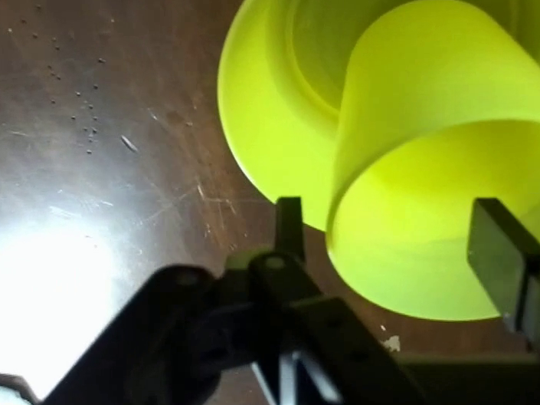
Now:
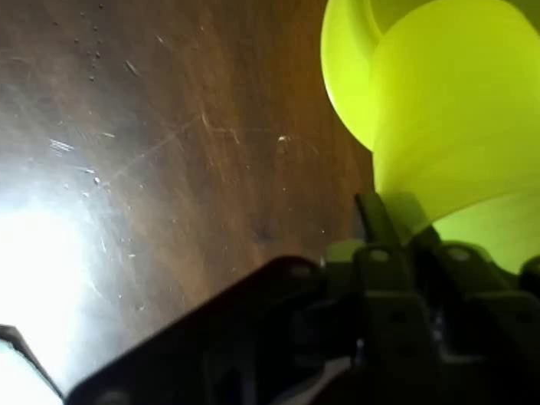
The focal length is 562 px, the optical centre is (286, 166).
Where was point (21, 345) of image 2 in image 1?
[28, 394]
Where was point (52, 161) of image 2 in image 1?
[54, 226]
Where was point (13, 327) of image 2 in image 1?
[20, 377]
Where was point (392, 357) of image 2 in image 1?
on the gripper
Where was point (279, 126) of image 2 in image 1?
hidden
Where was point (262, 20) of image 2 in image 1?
hidden
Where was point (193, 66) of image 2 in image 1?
[187, 141]
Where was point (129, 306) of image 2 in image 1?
hidden
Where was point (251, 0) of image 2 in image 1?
hidden
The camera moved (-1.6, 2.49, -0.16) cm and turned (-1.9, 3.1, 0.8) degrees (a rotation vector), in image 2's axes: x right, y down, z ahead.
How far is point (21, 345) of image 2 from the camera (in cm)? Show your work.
In image 1: (28, 394)
Lens distortion: small
Corrected for the turn = (28, 394) rotated by (1.9, -3.1, -0.8) degrees = (-3, 382)
Disparity in y = 382 - 345 = 37 px
Pixels from centre = 382 - 166 = 216 px
Depth = (focal length * move down - pixels from centre * move ahead) / disparity = (562 * 2.49 - 216 * (-0.16)) / 37 = (1399.38 - (-34.56)) / 37 = 1433.94 / 37 = 38.8 cm
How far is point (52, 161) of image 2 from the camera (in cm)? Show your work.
In image 1: (54, 226)
Lens distortion: small
Corrected for the turn = (54, 226) rotated by (1.9, -3.1, -0.8) degrees = (19, 212)
Disparity in y = 212 - 161 = 51 px
Pixels from centre = 212 - 166 = 46 px
Depth = (focal length * move down - pixels from centre * move ahead) / disparity = (562 * 2.49 - 46 * (-0.16)) / 51 = (1399.38 - (-7.36)) / 51 = 1406.74 / 51 = 27.6 cm
